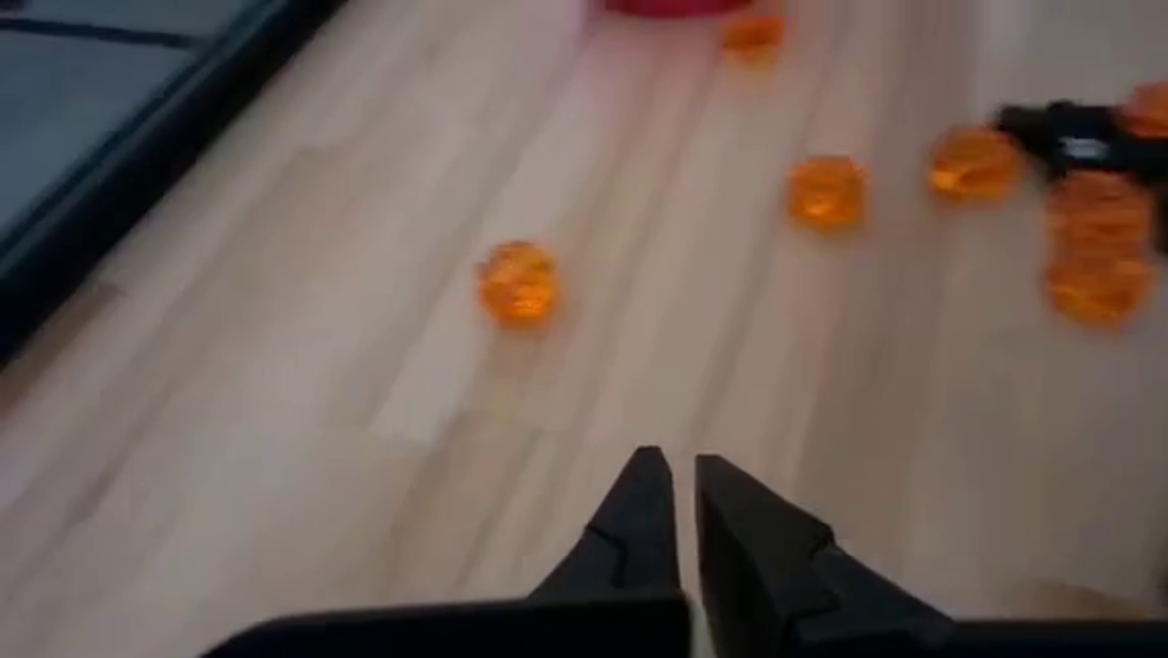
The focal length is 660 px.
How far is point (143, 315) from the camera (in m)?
0.214
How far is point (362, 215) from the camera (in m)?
0.227
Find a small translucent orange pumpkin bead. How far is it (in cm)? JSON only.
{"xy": [750, 33], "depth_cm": 23.8}
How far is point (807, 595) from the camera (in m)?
0.064
